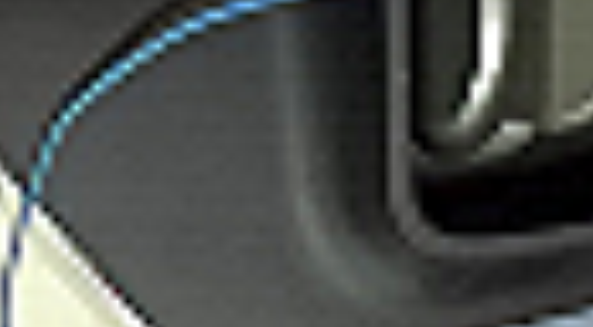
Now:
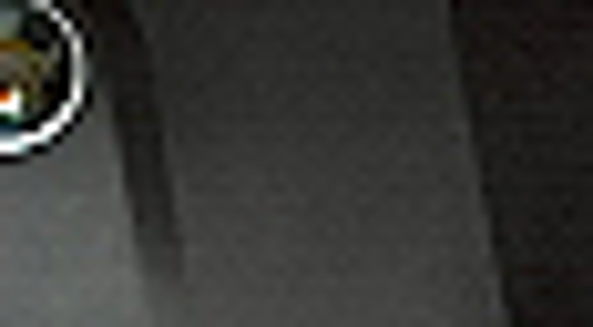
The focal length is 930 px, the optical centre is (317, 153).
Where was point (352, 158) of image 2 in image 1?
out of view
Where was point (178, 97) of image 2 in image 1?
out of view
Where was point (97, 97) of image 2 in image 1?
out of view
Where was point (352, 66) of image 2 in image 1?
out of view
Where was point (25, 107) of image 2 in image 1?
out of view
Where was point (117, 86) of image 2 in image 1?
out of view
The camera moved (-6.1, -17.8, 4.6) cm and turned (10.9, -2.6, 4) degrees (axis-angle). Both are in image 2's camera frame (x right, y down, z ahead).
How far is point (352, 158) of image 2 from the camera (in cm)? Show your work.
Same point in image 1: out of view, so can't triangulate
Estimated depth ≈ 35.5 cm
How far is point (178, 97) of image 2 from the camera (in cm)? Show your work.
Same point in image 1: out of view, so can't triangulate
Estimated depth ≈ 33.8 cm
